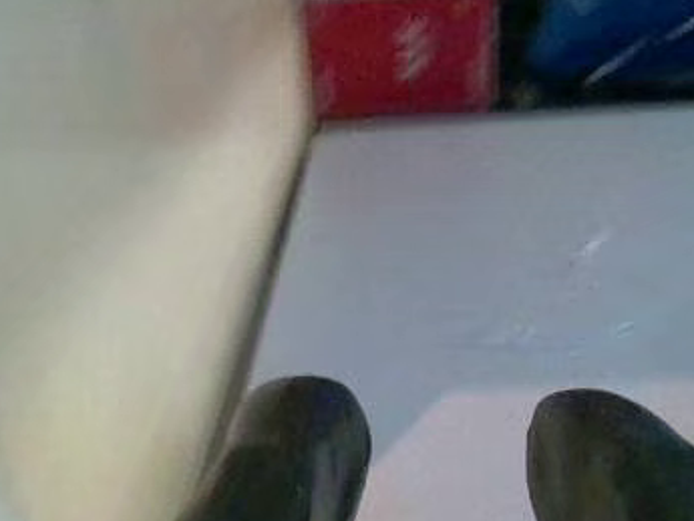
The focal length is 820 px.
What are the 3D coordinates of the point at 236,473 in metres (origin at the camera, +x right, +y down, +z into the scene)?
(-0.010, 0.019, 0.074)

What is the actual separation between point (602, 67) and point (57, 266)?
64.7 cm

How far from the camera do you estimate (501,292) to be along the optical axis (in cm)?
37.2

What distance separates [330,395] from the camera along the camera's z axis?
94 millimetres

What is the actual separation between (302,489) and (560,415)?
0.112ft

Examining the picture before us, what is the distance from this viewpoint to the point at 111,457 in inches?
8.15

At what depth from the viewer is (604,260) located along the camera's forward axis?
1.287 feet

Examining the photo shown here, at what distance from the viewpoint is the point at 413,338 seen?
13.47 inches

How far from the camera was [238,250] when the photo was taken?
372 mm

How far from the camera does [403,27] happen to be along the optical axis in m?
0.641

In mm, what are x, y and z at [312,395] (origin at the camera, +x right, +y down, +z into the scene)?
(-4, 15, 93)

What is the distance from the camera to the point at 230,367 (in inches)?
13.21

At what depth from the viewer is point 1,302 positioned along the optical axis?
0.163m

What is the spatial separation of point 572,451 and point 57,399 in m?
0.131

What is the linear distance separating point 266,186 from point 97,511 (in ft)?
0.887

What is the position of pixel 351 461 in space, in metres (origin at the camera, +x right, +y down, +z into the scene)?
(0.000, 0.022, 0.087)

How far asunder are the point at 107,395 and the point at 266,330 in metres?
0.150

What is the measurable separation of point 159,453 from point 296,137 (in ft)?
1.115
